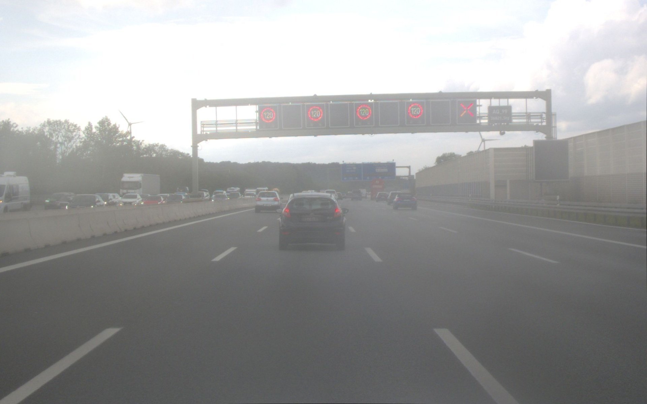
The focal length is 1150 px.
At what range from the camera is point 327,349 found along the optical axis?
11.1 metres

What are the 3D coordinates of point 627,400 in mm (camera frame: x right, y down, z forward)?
(2248, 1478, 8473)

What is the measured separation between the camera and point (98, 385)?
903cm

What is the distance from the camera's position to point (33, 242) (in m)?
27.7

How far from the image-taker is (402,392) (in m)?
8.82

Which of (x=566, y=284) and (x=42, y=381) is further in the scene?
(x=566, y=284)

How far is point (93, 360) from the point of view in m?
10.4

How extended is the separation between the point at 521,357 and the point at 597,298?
6.14 metres

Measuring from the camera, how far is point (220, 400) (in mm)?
8383

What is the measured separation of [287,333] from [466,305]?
12.6 ft

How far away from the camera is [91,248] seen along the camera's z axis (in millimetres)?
28938

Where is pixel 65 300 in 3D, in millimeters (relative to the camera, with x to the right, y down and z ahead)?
(-3501, 1391, 15796)

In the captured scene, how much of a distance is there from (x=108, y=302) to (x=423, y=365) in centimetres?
646

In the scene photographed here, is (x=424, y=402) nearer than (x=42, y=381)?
Yes

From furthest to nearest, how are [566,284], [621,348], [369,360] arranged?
1. [566,284]
2. [621,348]
3. [369,360]

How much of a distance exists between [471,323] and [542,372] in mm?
3618

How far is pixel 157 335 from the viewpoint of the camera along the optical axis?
39.7ft

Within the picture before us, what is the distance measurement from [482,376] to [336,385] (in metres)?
1.33

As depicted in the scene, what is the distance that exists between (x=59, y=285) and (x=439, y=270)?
7.39 m

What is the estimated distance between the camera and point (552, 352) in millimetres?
10952

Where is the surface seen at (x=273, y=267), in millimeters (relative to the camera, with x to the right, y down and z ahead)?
(-928, 1360, 22588)

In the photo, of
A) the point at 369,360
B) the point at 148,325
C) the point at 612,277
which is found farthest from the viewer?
the point at 612,277

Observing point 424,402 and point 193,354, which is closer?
point 424,402
